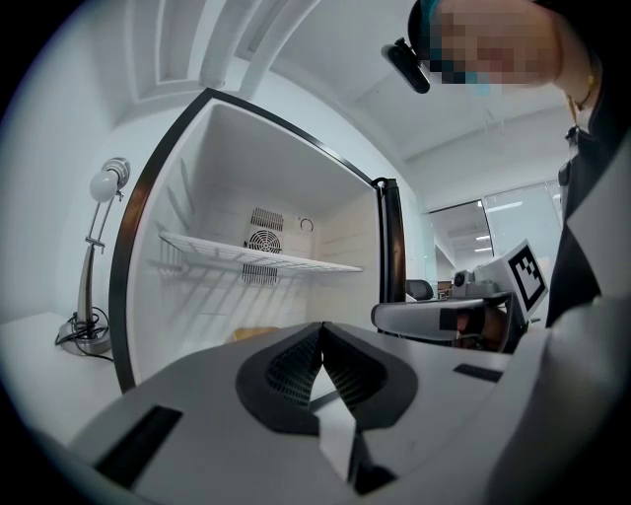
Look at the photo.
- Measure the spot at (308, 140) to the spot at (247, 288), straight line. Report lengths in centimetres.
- About 34.3 cm, straight-line.
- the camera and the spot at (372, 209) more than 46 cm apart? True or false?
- False
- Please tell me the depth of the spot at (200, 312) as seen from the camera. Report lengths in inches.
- I'd say 10.3 in.
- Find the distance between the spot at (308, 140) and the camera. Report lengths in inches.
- Roughly 8.9 in from the viewpoint.
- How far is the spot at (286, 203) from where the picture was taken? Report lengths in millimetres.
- About 411 mm from the camera.
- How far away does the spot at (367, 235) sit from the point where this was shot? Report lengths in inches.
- About 13.5 in from the camera.
